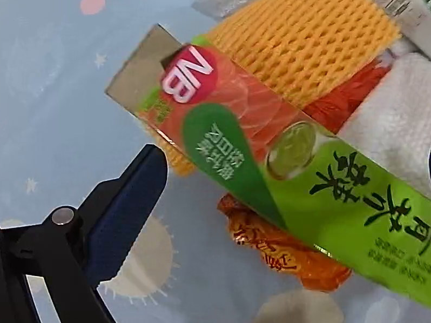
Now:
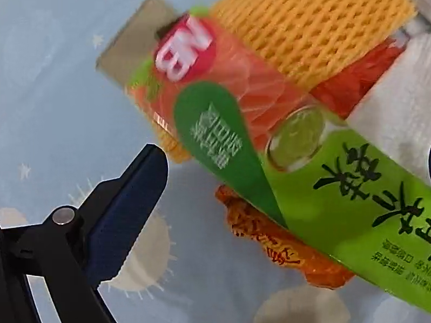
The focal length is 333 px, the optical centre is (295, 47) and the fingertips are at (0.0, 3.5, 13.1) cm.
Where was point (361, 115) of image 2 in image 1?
[349, 132]
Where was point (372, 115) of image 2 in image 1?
[360, 131]
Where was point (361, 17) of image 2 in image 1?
[349, 41]
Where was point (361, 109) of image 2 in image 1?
[349, 126]
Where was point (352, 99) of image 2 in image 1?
[341, 116]
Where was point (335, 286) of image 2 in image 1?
[329, 290]
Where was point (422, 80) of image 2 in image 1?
[406, 98]
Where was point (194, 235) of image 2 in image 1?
[196, 238]
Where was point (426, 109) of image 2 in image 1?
[410, 124]
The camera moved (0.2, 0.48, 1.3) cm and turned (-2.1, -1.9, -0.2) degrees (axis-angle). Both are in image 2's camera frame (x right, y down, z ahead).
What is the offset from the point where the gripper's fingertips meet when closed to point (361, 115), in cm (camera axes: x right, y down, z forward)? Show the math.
Match in image 1: (349, 132)
Lens distortion: small
Corrected for the turn = (349, 132) rotated by (2.1, 1.9, 0.2) degrees = (360, 120)
Disparity in y = 120 - 115 = 5 px, too small to triangulate
Depth by eye ~ 13.8 cm
Right of the camera = (x - centre x) * depth / focal length = (361 - 295) * 13.8 / 333 = 2.7 cm
Down from the camera = (y - centre y) * depth / focal length = (115 - 47) * 13.8 / 333 = 2.8 cm
From the fingertips = (right, down, depth) - fingertips = (2.7, 2.8, 13.8) - (0.0, 3.5, 13.1) = (2.7, -0.7, 0.7) cm
Would the fingertips close on that exact spot? maybe
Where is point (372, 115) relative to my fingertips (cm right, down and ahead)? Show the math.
Match in image 1: (360, 131)
Lens distortion: small
Corrected for the turn = (360, 131) rotated by (2.1, 1.9, 0.2) degrees = (371, 119)
Disparity in y = 119 - 115 = 4 px, too small to triangulate
Depth by eye ~ 13.9 cm
Right of the camera = (x - centre x) * depth / focal length = (372 - 295) * 13.9 / 333 = 3.2 cm
Down from the camera = (y - centre y) * depth / focal length = (115 - 47) * 13.9 / 333 = 2.8 cm
From the fingertips = (right, down, depth) - fingertips = (3.2, 2.8, 13.9) - (0.0, 3.5, 13.1) = (3.2, -0.7, 0.8) cm
Would the fingertips close on that exact spot? maybe
